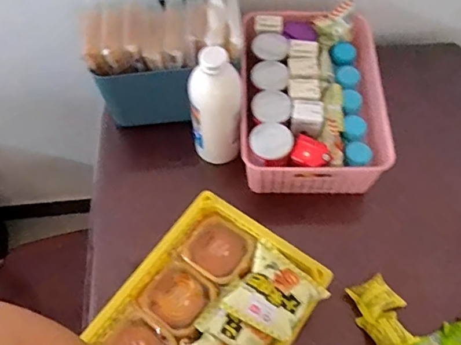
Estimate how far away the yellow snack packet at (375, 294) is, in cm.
68.1
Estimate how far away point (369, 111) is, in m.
0.76
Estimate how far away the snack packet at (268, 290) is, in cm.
60.3
